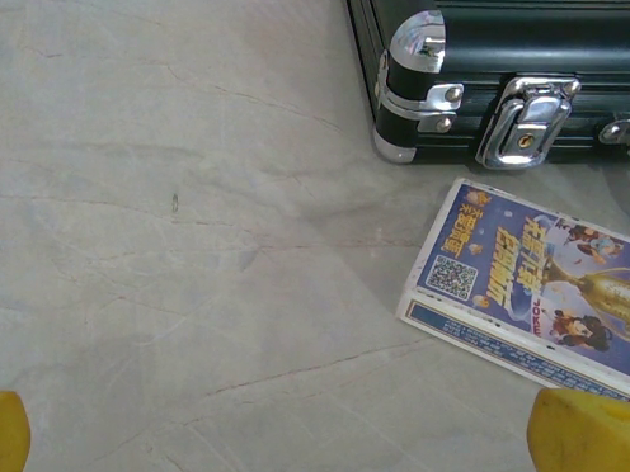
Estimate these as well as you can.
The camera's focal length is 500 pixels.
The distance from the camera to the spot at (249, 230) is 19.3 cm.
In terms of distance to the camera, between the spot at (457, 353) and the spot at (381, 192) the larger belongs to the spot at (381, 192).
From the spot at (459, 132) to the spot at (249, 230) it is 9.0 cm.
